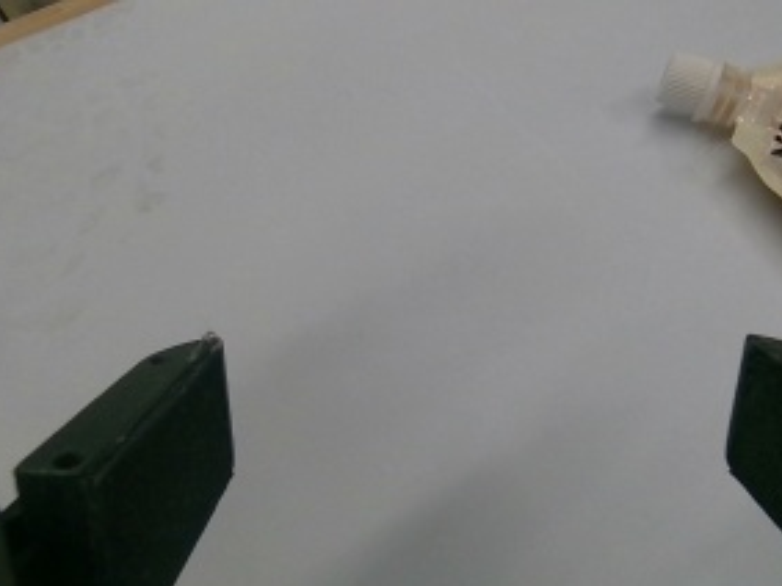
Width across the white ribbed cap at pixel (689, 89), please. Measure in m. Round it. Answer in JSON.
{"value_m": 0.02}
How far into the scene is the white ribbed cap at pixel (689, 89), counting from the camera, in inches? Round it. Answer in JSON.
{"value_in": 8}
